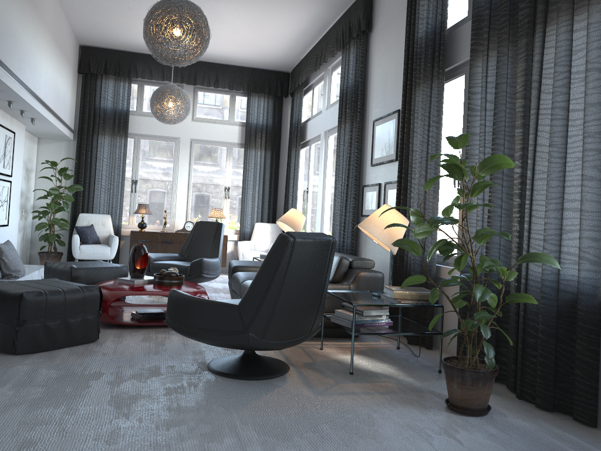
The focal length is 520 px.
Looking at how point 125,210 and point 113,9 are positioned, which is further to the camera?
point 125,210

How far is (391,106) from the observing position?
4.88 meters

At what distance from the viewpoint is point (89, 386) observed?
101 inches

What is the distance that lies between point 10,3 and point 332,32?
11.4 feet

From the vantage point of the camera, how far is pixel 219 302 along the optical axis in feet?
8.94

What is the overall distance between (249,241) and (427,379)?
5.28m

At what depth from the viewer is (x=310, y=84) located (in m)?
7.75

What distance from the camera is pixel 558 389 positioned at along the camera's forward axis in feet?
8.41

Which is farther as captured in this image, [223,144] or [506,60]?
[223,144]

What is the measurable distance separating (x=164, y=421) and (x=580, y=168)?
226 centimetres

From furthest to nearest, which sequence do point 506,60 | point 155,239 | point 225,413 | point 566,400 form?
point 155,239 > point 506,60 > point 566,400 > point 225,413

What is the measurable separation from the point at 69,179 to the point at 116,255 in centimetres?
136

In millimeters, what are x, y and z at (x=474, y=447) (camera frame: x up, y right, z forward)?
(-974, 699, 2089)

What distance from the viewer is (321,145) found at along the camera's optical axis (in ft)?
22.8

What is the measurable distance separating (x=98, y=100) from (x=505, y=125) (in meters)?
6.37

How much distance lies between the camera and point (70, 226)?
25.0 feet

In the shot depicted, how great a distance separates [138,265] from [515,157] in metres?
3.04

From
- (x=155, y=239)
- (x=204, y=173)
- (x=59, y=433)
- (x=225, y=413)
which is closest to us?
(x=59, y=433)

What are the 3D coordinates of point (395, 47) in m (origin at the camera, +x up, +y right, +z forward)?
(1.46, 0.89, 4.85)

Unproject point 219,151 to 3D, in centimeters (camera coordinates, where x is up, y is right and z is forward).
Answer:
(85, -130, 833)

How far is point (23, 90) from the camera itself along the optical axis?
490 cm

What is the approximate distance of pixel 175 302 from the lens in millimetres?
2888

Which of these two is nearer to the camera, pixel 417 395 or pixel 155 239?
pixel 417 395
